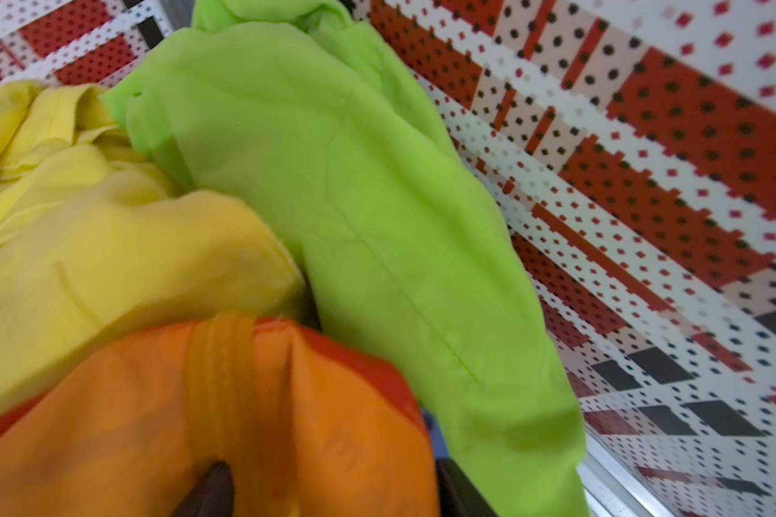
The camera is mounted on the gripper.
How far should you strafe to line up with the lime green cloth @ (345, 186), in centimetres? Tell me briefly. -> Looks like 0.6 centimetres right.
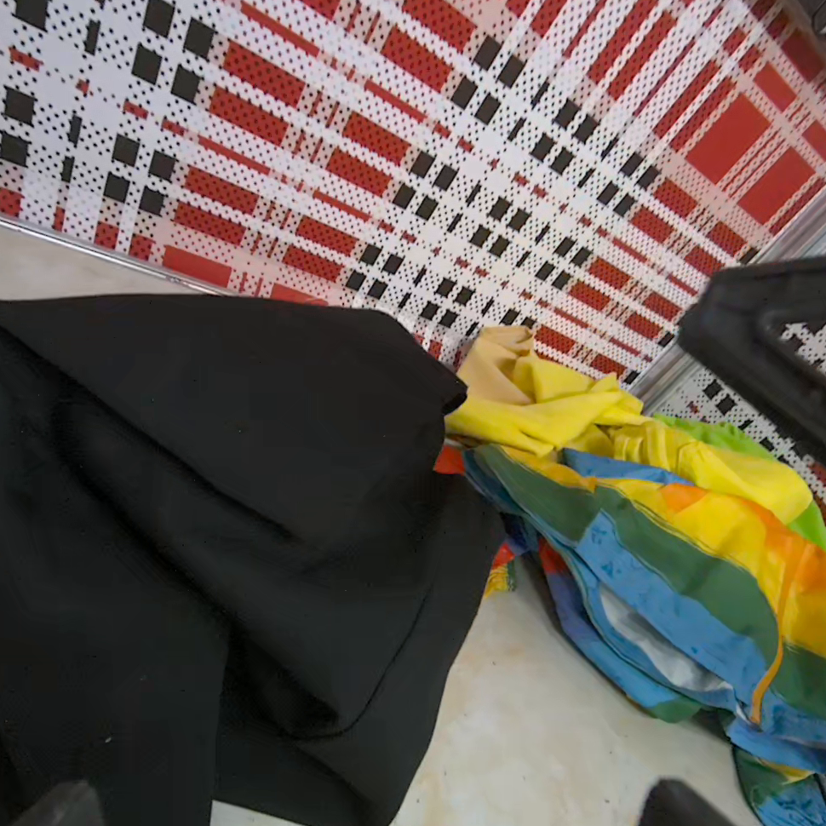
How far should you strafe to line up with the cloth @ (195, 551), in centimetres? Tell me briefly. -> Looks like 6.8 centimetres left.
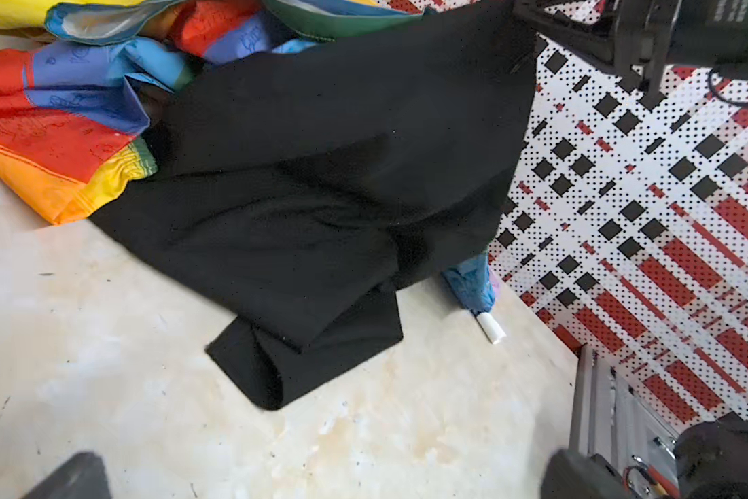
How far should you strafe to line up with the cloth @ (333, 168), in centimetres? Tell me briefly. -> Looks like 1.2 centimetres right.
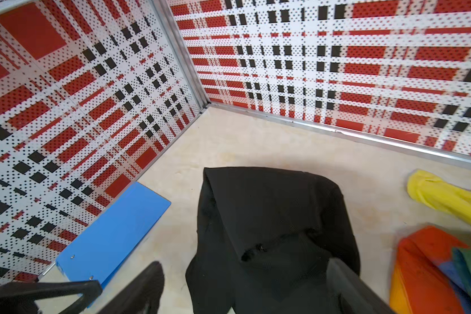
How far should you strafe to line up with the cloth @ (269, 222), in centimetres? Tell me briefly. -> Looks like 2.7 centimetres right.
